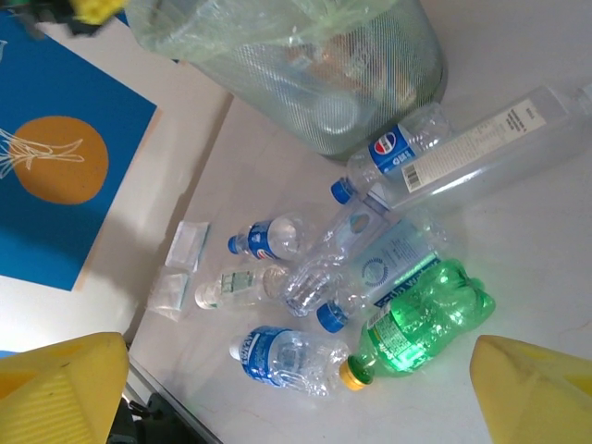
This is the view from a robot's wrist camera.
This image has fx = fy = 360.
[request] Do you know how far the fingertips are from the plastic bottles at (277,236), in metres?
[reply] 0.379 m
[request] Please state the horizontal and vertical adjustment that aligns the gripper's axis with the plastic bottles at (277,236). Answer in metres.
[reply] left by 0.026 m and down by 0.156 m
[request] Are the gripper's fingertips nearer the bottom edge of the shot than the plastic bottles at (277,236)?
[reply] yes
